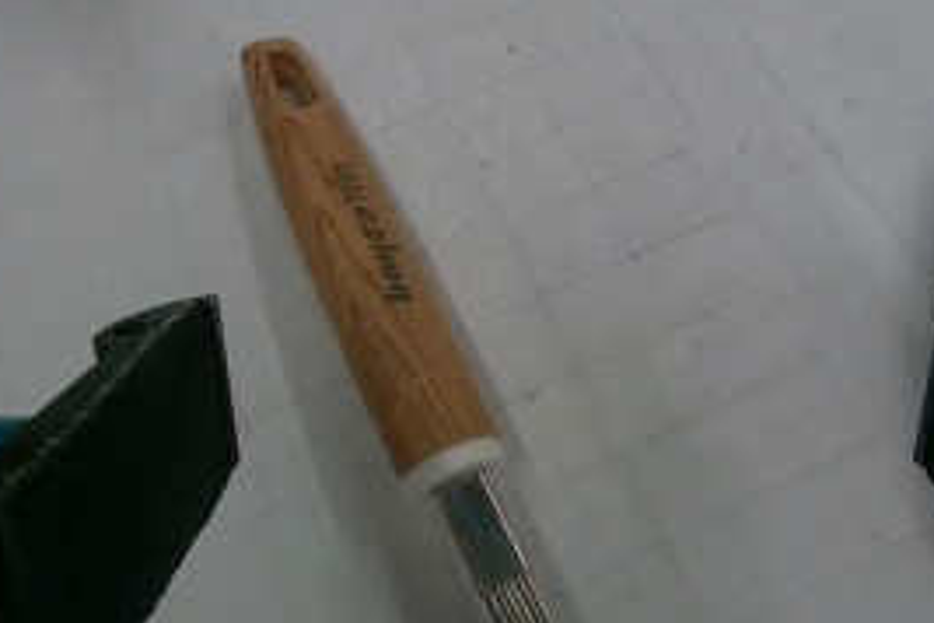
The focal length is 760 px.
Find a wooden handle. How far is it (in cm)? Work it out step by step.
Pixel: (407, 365)
Edge pixels: (314, 277), (407, 236)
Span in pixels = √((407 - 314)² + (277 - 236)²) = 102 px
Actual span ≈ 2.1 cm
Depth = focal length × actual span / span in pixels = 760 × 2.1 / 102 = 15.6 cm
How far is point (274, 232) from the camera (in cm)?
18.4
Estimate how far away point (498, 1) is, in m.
0.208
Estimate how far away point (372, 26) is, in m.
0.208
